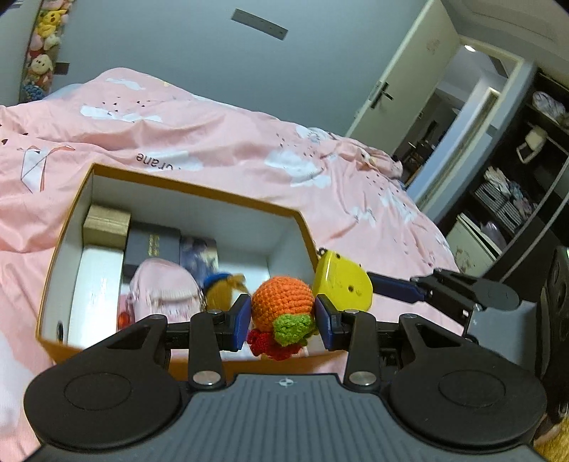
Looking at this photo, what's the depth of the spot at pixel (264, 170) (millimeters)? Return JSON.
Answer: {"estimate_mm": 603}
From where this photo was taken, how far away is the spot at pixel (319, 145) (millimeters)? Return JSON.
Answer: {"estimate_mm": 1062}
How far is the spot at pixel (335, 124) from me, looking through this camera (millimeters)? Return JSON.
Answer: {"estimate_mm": 2079}
Which object has the greater depth, the spot at pixel (351, 143) or the spot at pixel (434, 159)? Return JSON.
Answer: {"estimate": "spot at pixel (434, 159)"}
Out of the spot at pixel (275, 296) and the spot at pixel (164, 281), which one is the farther away? Return JSON.
Answer: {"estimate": "spot at pixel (164, 281)"}
what is distance between the spot at pixel (434, 159) and the spot at pixel (351, 143)
Report lengths in millimeters. Return JSON.
Answer: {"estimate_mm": 2603}
